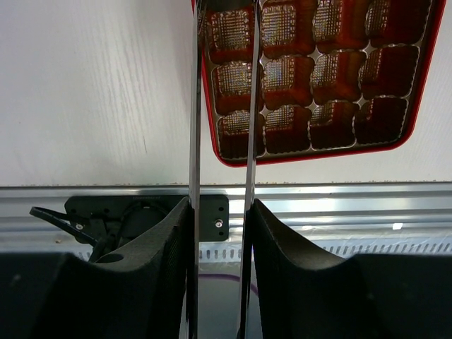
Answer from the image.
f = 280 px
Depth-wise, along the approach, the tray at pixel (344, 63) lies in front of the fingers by 153 millimetres.
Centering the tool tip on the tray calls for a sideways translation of 112 millimetres right.
